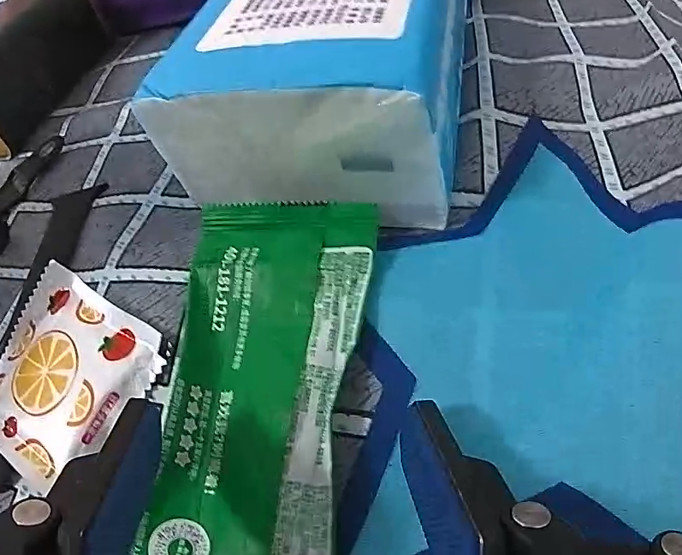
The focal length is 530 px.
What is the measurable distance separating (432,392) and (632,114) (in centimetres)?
13.3

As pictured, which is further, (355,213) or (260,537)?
(355,213)

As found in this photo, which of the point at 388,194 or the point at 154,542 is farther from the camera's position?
the point at 388,194

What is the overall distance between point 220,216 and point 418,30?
8.4 centimetres

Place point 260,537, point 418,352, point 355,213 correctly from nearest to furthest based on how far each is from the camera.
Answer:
point 260,537
point 418,352
point 355,213

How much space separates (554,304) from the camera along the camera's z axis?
13.5 cm

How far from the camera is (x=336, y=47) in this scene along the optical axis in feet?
0.435

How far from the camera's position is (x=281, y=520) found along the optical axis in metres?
0.117

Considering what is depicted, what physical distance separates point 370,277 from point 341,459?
0.052 meters

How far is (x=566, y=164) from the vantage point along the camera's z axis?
16.8cm

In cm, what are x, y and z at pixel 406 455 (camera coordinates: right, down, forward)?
(1.5, 4.0, 11.3)

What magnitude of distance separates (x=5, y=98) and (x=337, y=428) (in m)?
0.248

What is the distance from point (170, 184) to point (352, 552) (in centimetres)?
15.5

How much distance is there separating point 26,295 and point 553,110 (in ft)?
0.711

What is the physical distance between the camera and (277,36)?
0.467 ft

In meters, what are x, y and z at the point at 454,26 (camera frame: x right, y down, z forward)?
(0.043, -0.089, 0.171)

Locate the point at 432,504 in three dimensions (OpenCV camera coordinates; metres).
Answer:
(0.018, 0.043, 0.093)

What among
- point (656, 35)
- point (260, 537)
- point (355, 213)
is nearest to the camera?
point (260, 537)

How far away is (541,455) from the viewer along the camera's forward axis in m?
0.113

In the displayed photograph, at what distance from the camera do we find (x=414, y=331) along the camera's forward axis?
14.0 cm

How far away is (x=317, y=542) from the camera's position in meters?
0.113

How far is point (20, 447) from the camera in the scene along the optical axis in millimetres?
137

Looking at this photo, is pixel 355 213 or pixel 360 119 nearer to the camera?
pixel 360 119
